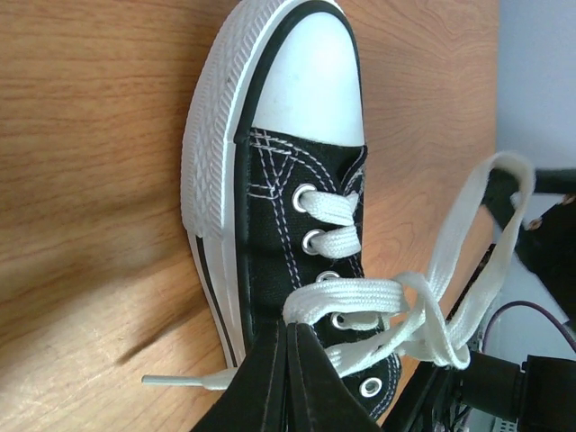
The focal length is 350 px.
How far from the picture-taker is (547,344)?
0.66 m

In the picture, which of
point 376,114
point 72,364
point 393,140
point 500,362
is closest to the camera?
point 72,364

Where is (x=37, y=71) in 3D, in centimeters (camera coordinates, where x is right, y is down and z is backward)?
(-6.3, -3.7, -8.9)

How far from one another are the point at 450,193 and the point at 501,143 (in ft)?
1.03

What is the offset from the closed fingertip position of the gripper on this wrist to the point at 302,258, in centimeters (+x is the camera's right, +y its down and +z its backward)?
(0.6, -2.0, -2.6)

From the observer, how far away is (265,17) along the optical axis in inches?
4.15

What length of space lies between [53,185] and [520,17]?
2.237 ft

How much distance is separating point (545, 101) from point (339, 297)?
626mm

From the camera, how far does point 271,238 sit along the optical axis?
11.2 cm

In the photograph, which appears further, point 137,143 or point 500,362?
point 500,362

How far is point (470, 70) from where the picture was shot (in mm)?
400

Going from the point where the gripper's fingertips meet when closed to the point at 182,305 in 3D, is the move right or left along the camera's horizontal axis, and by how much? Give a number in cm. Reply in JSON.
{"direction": "left", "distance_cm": 3.8}

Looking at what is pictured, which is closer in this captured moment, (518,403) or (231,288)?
(231,288)

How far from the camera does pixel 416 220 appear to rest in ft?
0.99

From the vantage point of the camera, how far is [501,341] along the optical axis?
2.315ft

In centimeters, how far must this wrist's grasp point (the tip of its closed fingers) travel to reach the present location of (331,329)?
3.4

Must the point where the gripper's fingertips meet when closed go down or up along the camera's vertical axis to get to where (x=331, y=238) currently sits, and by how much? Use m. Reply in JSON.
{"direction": "up", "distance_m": 0.027}

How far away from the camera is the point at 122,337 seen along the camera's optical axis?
11.1 centimetres

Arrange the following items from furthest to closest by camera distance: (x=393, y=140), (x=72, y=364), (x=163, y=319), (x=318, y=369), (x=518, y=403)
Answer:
(x=518, y=403) → (x=393, y=140) → (x=163, y=319) → (x=72, y=364) → (x=318, y=369)

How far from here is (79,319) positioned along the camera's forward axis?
3.99 inches

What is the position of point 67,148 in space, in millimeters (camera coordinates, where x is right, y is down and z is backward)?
(-60, -19, -96)

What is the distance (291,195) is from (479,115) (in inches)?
17.03

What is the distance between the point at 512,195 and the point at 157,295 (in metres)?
0.16

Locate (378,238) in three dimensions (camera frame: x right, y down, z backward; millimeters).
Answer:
(66, 15, -249)

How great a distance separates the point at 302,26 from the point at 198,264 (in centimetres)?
8.6

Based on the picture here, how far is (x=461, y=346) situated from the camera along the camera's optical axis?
14.1 cm

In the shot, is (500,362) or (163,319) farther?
(500,362)
